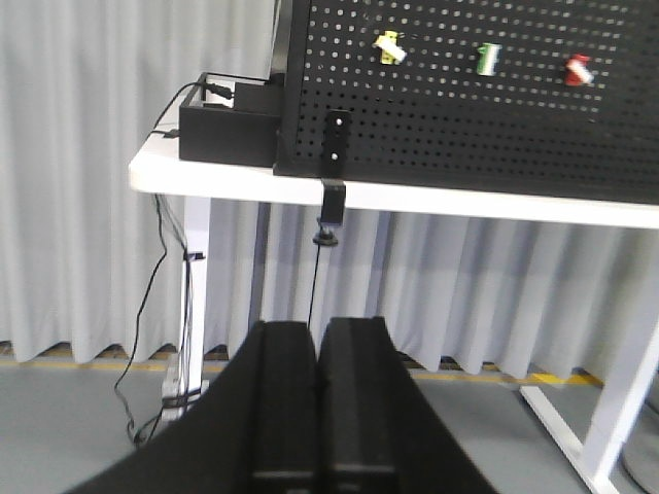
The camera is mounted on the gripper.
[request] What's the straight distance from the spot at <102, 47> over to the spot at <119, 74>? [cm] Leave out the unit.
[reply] 7.9
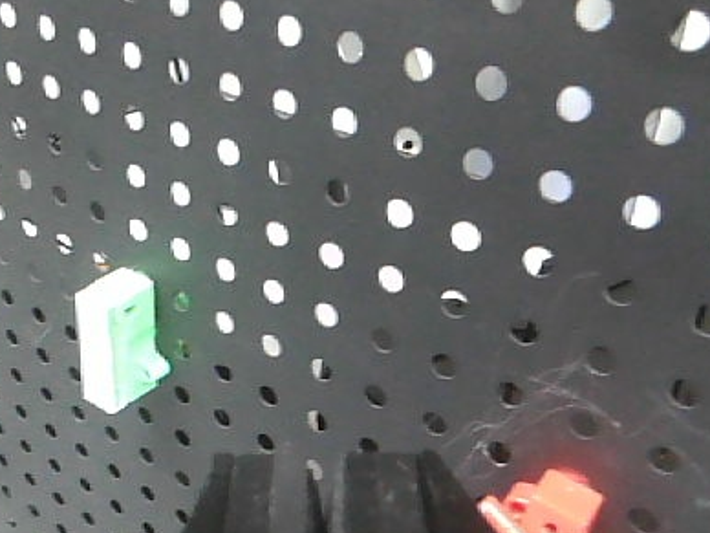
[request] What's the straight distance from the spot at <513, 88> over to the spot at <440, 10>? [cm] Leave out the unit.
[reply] 2.1
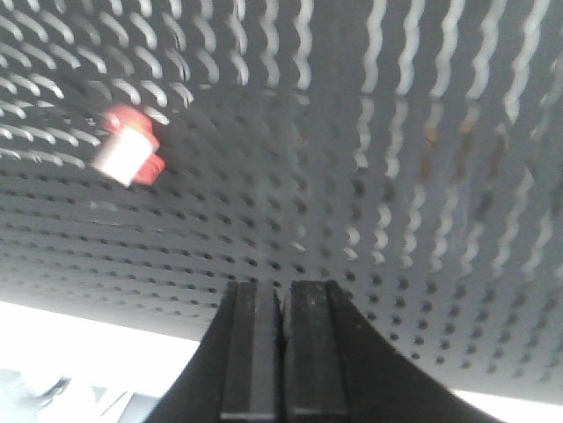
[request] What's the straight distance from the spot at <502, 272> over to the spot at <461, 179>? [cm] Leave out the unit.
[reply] 6.3
